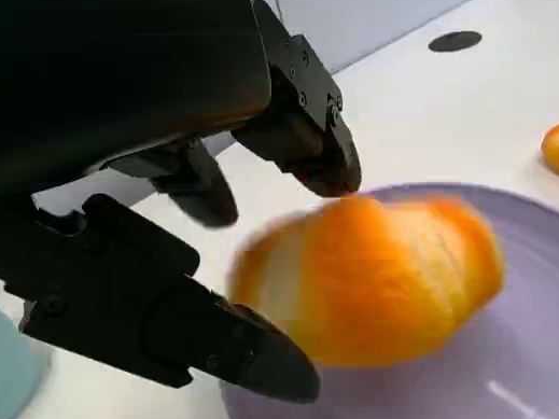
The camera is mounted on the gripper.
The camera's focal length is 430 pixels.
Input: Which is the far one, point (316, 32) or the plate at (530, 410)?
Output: Point (316, 32) is the farther one.
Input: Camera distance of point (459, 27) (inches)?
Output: Close to 20.9 inches.
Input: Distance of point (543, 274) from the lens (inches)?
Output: Maybe 8.8 inches.
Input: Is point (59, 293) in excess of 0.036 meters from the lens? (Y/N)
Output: Y.
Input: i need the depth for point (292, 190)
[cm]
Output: Point (292, 190) sits about 36.7 centimeters away.
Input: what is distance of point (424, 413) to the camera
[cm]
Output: Depth: 19.2 centimeters.
